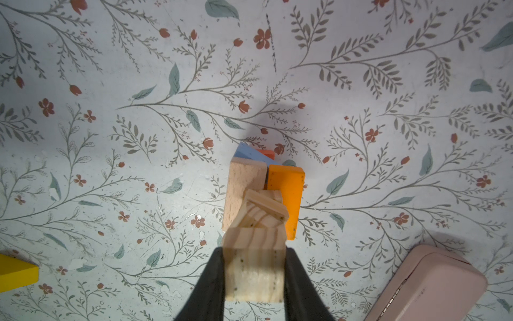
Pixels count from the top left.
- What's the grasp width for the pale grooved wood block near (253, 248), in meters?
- About 0.03 meters across.
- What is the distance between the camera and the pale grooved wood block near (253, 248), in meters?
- I'd say 0.08 meters.
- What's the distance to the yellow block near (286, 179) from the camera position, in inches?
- It's roughly 6 inches from the lens.
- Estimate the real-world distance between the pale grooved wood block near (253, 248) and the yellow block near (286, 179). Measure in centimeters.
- roughly 7 centimeters
